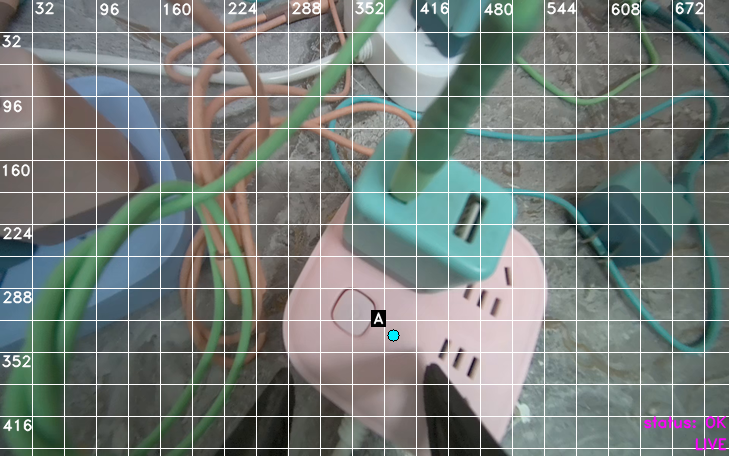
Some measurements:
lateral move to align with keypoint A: right by 1.4 cm
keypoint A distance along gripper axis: 0.9 cm
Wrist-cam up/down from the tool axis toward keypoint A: up
